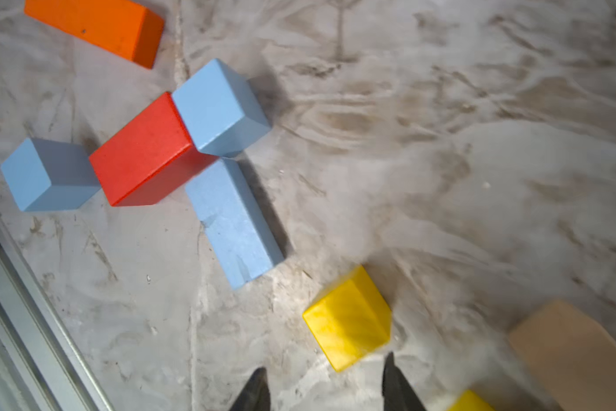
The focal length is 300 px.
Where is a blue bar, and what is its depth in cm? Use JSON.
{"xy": [240, 246], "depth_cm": 15.5}
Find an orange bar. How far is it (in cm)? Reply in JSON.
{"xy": [92, 14], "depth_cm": 17.0}
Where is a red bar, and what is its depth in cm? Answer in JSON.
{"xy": [147, 151], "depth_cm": 14.9}
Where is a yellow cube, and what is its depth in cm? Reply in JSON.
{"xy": [347, 318], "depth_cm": 12.9}
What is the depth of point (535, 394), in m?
0.140
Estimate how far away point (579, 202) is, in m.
0.131
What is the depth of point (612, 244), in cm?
12.9
